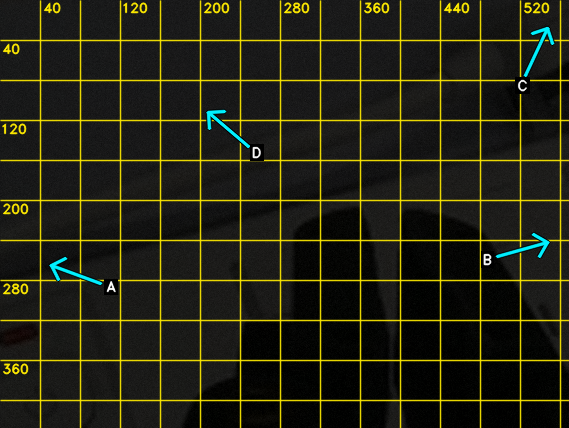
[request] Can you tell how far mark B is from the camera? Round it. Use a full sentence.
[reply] The distance from the camera to mark B is 19 cm.
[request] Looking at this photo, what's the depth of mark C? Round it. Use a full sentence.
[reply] The depth of mark C is 21 cm.
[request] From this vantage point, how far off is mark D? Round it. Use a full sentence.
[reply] Judging by eye, mark D is 22 cm from the camera.
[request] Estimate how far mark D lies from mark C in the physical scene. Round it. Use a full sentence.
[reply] The Euclidean distance from mark C to mark D measures 9 cm.
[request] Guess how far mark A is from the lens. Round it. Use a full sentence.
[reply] The camera is separated from mark A by 19 cm.
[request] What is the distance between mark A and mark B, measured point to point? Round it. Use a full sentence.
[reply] Mark A and mark B sit about 11 cm from each other.
